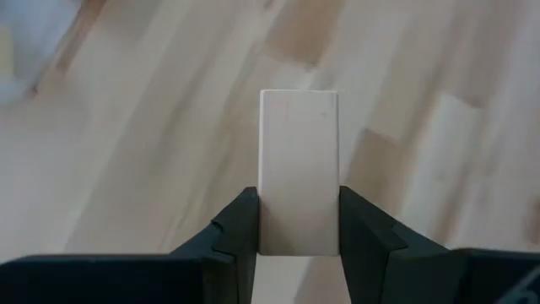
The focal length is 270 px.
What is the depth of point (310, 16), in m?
0.177
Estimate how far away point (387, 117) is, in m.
0.180
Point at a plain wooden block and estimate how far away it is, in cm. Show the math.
Pixel: (299, 156)
Edges: (298, 90), (298, 255)
Apparent size = 255 - 90 = 165 px
Actual size ≈ 5.8 cm
Distance from the camera = focal length * actual size / apparent size = 270 * 5.8 / 165 = 9.5 cm
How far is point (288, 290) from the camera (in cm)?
16.3
